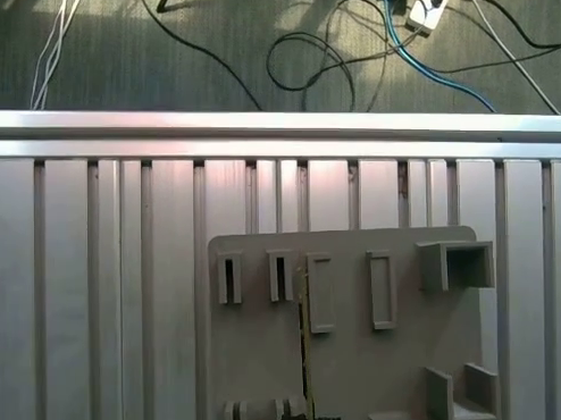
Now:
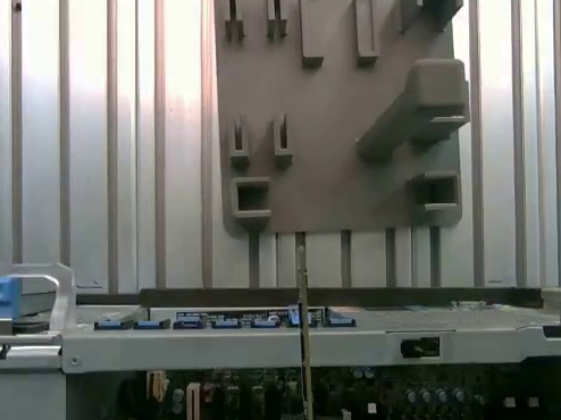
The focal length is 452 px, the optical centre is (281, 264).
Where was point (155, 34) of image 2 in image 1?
[142, 294]
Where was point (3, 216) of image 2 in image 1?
out of view
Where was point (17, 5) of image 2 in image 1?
out of view
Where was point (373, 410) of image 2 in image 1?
out of view
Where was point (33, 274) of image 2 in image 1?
out of view
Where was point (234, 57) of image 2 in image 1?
[232, 325]
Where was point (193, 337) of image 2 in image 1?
out of view
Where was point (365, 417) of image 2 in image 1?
out of view
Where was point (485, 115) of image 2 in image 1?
[513, 376]
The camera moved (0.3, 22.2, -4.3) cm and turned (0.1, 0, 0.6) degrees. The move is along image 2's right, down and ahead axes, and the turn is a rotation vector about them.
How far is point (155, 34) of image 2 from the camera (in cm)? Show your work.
In image 1: (142, 294)
Lens distortion: small
Corrected for the turn = (142, 294) rotated by (-0.1, 0, -0.6) degrees = (142, 296)
Disparity in y = 296 − 34 = 262 px
Pixels from centre = 296 − 264 = 32 px
Depth = (focal length × move down − pixels from centre × move ahead) ÷ disparity = (452 × 22.2 − 32 × (-4.3)) ÷ 262 = (10034.4 − (-137.6)) ÷ 262 = 10172 ÷ 262 = 38.8 cm
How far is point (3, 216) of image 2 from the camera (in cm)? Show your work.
In image 1: out of view, so can't triangulate
Depth ≈ 37.3 cm
